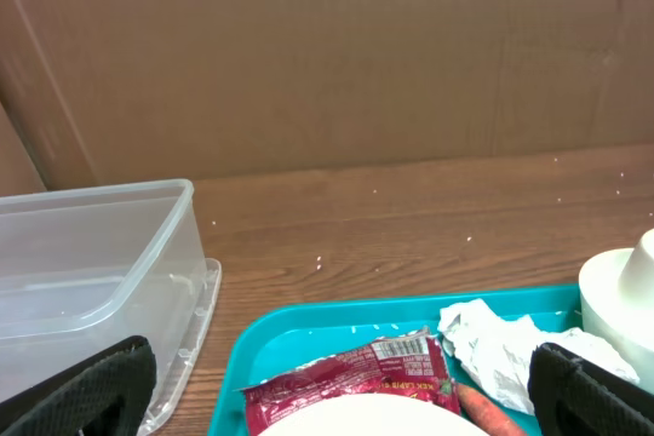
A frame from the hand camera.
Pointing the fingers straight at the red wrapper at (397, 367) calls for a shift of 35 millimetres right and 122 millimetres down.
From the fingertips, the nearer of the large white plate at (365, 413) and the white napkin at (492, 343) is the large white plate.
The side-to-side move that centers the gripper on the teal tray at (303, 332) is 33 millimetres left.
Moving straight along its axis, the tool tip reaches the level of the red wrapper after 112 millimetres.
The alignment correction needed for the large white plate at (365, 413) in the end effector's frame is 13 millimetres right and 129 millimetres down.
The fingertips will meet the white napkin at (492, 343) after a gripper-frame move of 97 millimetres right, 113 millimetres down and 124 millimetres forward.
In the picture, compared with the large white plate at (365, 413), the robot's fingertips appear higher.
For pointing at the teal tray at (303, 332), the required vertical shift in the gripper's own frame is down.
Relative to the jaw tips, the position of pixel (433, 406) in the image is lower.
